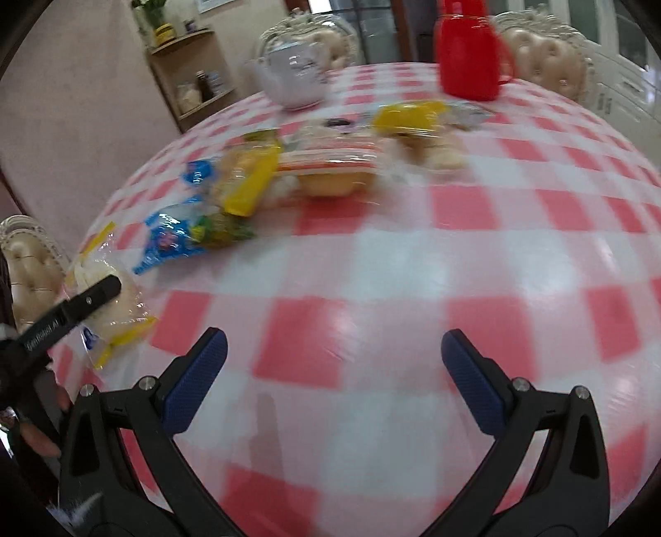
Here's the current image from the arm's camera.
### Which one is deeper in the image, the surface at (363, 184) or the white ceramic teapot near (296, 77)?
The white ceramic teapot near (296, 77)

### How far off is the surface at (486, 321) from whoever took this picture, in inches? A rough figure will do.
About 5 in

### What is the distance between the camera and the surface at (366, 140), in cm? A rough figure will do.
About 20 cm

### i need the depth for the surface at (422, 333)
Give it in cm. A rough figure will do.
About 13 cm

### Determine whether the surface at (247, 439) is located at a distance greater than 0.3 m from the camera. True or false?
False

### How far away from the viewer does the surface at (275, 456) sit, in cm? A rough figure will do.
About 10 cm

